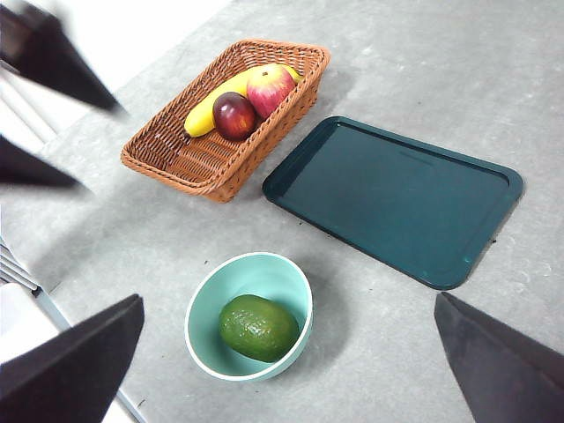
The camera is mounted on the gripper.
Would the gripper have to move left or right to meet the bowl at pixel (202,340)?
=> left
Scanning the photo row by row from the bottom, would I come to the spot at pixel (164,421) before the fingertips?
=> yes
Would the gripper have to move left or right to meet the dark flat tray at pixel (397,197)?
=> right
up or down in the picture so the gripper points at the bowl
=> down
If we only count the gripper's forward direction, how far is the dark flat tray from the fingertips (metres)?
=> 0.318 metres
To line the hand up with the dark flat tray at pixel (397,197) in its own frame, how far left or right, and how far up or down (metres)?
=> right by 0.122 metres; down by 0.077 metres
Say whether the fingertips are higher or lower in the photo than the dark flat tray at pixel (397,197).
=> lower
